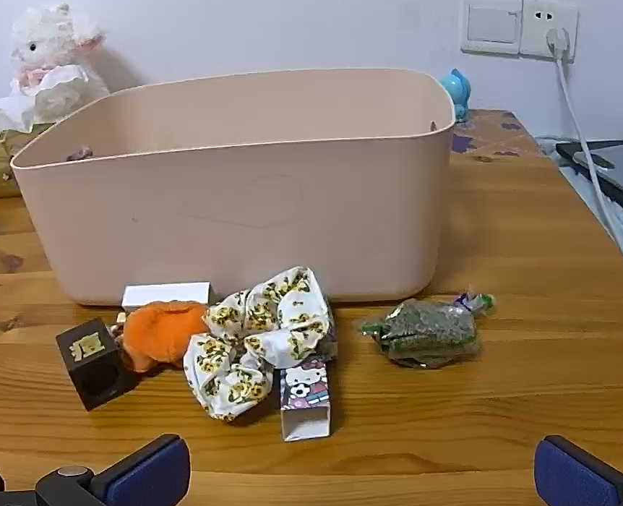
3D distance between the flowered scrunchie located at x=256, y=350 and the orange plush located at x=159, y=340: 6.6 centimetres
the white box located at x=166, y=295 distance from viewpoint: 32.5 centimetres
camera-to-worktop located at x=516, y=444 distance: 23.9 centimetres
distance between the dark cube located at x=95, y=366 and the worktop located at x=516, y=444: 22.7 centimetres
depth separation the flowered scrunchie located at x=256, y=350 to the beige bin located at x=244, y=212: 4.1 centimetres
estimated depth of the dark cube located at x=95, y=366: 27.8 centimetres
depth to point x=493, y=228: 43.1 centimetres
